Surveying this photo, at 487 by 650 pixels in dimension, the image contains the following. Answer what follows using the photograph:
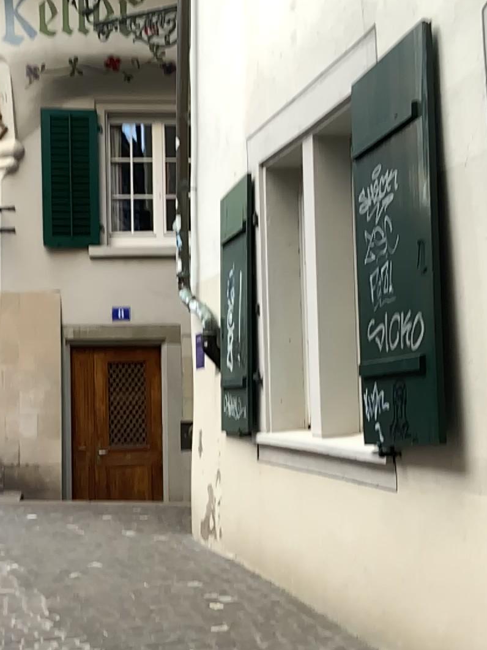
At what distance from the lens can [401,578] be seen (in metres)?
4.32

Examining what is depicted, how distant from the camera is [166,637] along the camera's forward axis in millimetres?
4618

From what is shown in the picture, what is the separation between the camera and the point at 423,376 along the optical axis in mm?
3971

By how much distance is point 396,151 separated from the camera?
13.7 ft

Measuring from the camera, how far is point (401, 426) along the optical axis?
164 inches

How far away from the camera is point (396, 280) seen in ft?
13.8
